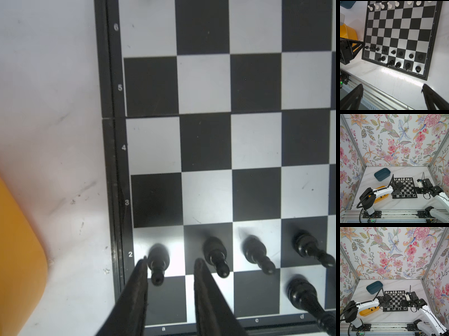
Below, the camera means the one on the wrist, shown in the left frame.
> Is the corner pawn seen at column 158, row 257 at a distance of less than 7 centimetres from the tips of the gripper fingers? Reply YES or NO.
YES.
